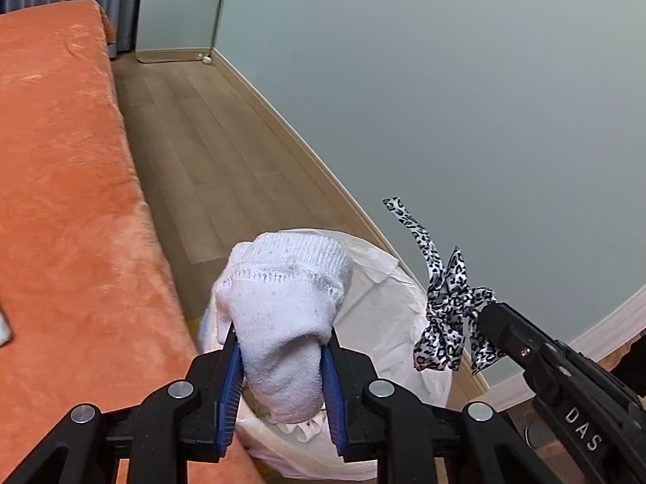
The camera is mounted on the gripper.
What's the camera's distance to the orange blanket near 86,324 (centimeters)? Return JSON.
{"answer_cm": 25.1}
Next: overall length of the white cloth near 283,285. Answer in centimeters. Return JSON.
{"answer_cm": 6.0}
